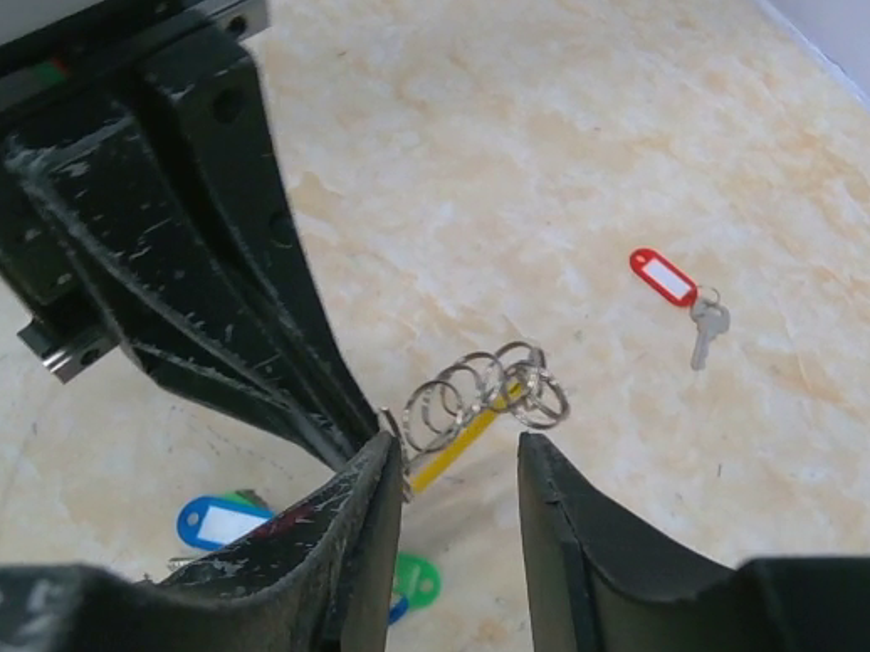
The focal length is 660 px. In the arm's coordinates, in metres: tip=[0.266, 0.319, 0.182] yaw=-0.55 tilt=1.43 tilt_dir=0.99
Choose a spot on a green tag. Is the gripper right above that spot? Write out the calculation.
Green tag: at (415, 575)
Going straight down, the gripper lands at: (392, 597)
Gap right in the image ≈ 0.010 m
Gap up in the image ≈ 0.009 m
Image right, in the arm's axes = (cos(yaw), sin(yaw)) = (cos(-0.55), sin(-0.55)) = (0.853, -0.523)
Image up, in the arm's axes = (-sin(yaw), cos(yaw)) = (0.523, 0.853)
Move = gap right · image right + gap up · image up = 0.010 · (0.853, -0.523) + 0.009 · (0.523, 0.853) = (0.013, 0.002) m
Goal = tip + move = (0.266, 0.319) + (0.013, 0.002) = (0.279, 0.321) m
Length of the move = √(0.013² + 0.002²) = 0.013 m
Lined up (within 0.02 m)? 0.013 < 0.02, so yes
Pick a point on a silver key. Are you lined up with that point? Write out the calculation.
Silver key: at (712, 316)
Going straight down, the gripper lands at: (392, 597)
Gap right in the image ≈ 0.184 m
Gap up in the image ≈ 0.171 m
Image right, in the arm's axes = (cos(yaw), sin(yaw)) = (cos(-0.55), sin(-0.55)) = (0.853, -0.523)
Image up, in the arm's axes = (-sin(yaw), cos(yaw)) = (0.523, 0.853)
Move = gap right · image right + gap up · image up = 0.184 · (0.853, -0.523) + 0.171 · (0.523, 0.853) = (0.246, 0.050) m
Goal = tip + move = (0.266, 0.319) + (0.246, 0.050) = (0.512, 0.369) m
Length of the move = √(0.246² + 0.050²) = 0.251 m
Lined up (within 0.02 m)? 0.251 ≥ 0.02, so no
